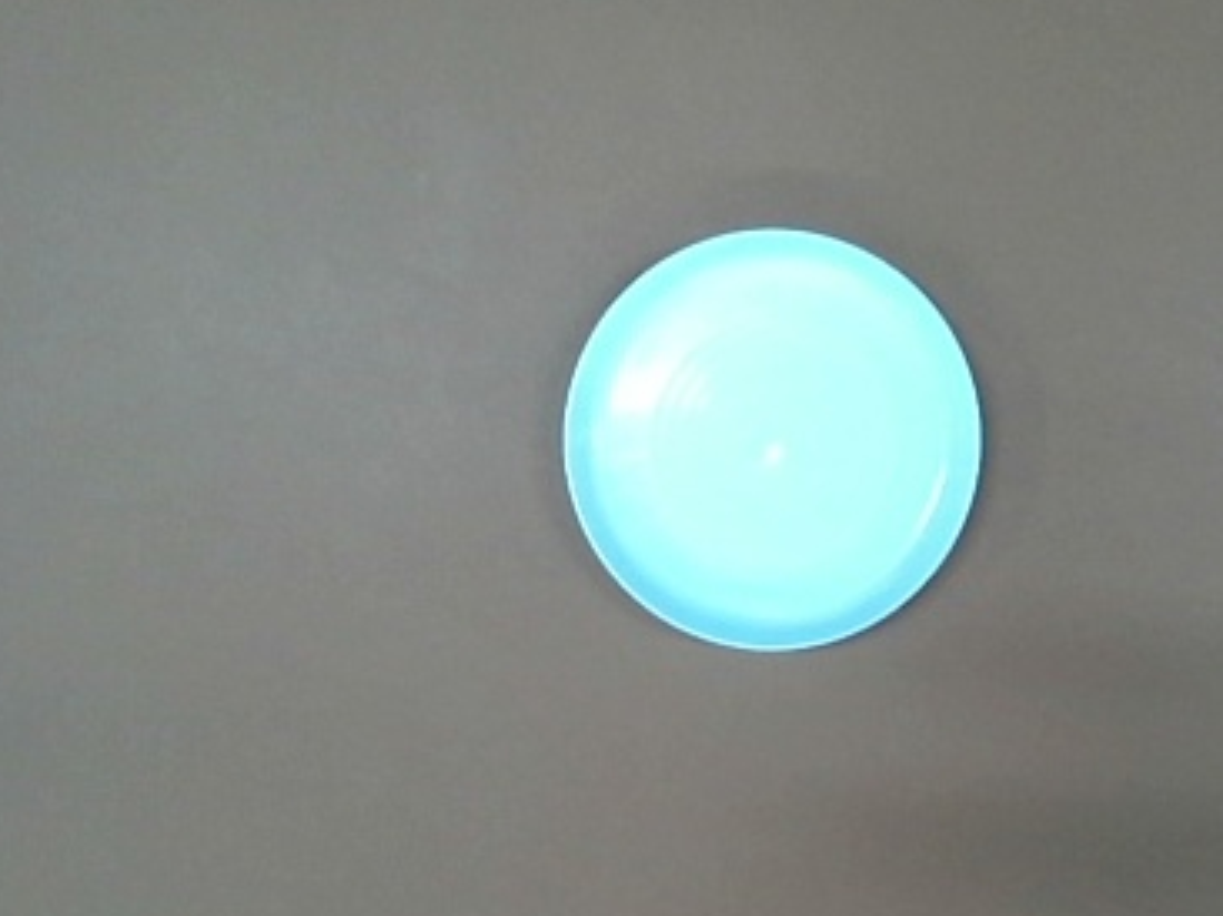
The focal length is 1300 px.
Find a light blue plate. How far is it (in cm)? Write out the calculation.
Location: (773, 402)
Endpoints: (773, 232), (773, 650)
Size in pixels = 650 - 232 = 418 px
True size ≈ 18.5 cm
Distance = focal length * true size / size in pixels = 1300 * 18.5 / 418 = 57.5 cm
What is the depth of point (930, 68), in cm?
57.3
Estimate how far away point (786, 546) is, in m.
0.594
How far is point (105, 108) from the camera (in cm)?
58.0
